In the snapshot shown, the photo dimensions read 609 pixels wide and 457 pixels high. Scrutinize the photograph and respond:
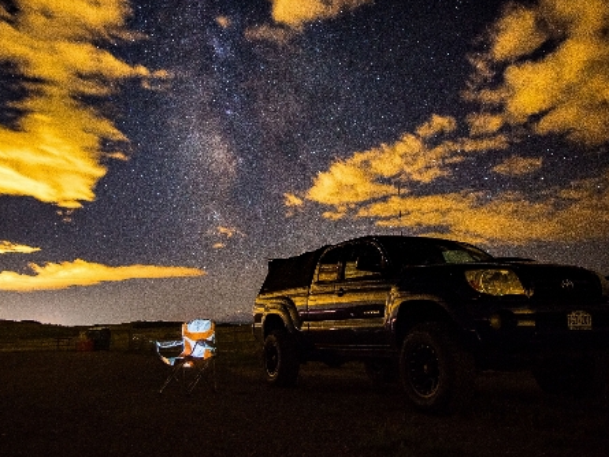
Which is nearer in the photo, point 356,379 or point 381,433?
point 381,433

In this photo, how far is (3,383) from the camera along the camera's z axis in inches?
386

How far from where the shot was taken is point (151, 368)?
12.7m

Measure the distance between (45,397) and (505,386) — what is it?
266 inches

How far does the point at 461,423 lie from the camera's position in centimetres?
550

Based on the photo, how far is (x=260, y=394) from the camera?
7.94 m

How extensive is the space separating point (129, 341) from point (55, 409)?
18.6 m

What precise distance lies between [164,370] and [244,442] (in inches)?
319

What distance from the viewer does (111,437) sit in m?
4.96

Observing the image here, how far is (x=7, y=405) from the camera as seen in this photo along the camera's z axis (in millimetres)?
6961

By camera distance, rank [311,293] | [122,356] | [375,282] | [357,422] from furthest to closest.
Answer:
[122,356] → [311,293] → [375,282] → [357,422]

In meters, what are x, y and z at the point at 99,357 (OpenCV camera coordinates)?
(-6.77, 4.29, 17.90)

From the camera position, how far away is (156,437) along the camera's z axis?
16.2 feet

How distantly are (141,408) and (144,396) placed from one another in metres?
1.17

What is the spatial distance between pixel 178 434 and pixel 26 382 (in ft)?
20.9

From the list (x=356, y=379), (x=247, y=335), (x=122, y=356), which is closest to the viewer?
(x=356, y=379)

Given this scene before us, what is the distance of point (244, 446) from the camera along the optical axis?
15.0 feet

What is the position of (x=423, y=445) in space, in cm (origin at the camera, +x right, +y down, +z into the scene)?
(94, 172, 449)

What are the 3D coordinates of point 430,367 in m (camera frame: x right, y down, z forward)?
(1.34, 1.50, 6.07)

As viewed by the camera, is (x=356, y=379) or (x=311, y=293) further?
(x=356, y=379)

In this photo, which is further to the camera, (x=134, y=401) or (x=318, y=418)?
(x=134, y=401)

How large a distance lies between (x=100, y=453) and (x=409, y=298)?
11.5 feet

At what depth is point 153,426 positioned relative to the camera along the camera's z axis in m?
5.48
